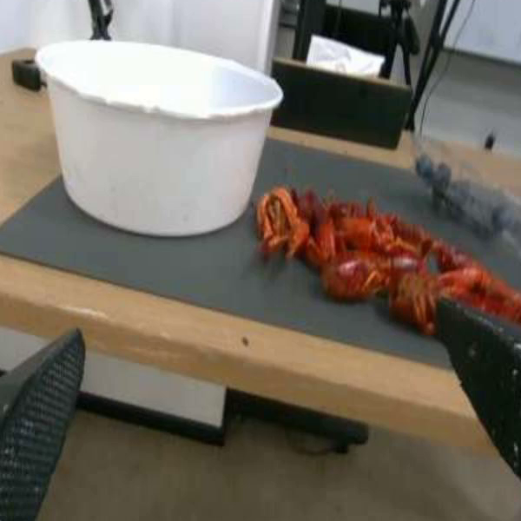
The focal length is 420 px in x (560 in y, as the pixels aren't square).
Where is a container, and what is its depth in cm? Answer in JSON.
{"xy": [160, 124], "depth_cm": 31.9}
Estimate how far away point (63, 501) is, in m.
1.151
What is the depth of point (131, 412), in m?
1.310
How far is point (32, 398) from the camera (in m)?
0.092
